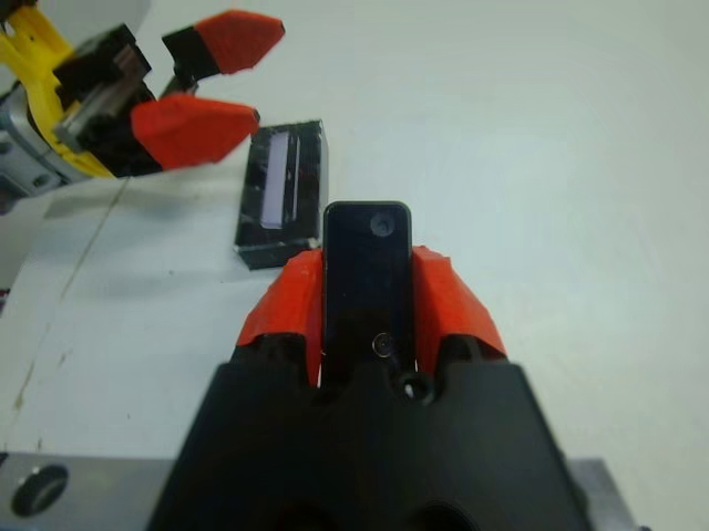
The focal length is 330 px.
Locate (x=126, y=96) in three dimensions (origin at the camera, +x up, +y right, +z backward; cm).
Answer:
(10.0, -12.6, -17.2)

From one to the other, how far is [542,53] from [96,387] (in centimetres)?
45.3

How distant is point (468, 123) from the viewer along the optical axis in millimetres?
278

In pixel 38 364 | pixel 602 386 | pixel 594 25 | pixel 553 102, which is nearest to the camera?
pixel 602 386

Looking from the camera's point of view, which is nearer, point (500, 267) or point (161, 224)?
point (500, 267)

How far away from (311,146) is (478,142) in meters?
0.134

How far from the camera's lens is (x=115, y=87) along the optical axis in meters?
0.167

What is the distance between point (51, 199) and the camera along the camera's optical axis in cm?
26.7

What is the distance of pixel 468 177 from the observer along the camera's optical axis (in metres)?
0.248

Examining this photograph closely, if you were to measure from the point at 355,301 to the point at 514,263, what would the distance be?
0.144m

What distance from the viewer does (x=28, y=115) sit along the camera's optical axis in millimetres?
174

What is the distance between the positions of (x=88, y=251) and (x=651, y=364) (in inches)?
14.48

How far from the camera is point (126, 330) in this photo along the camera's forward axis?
206 millimetres

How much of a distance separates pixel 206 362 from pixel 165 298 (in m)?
0.057

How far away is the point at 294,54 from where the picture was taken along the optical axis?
346mm

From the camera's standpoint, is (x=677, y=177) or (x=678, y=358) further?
(x=677, y=177)

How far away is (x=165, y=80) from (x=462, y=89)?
0.979 feet

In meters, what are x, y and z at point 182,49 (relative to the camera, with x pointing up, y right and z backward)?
(0.146, -0.112, -0.200)

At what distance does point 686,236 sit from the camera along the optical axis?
0.213 meters

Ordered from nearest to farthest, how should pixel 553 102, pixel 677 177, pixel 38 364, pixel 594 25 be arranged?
pixel 38 364 < pixel 677 177 < pixel 553 102 < pixel 594 25

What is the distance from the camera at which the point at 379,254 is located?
0.365ft

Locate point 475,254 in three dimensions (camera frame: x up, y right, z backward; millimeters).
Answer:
(21, 72, -216)

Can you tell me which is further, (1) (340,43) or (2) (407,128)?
(1) (340,43)
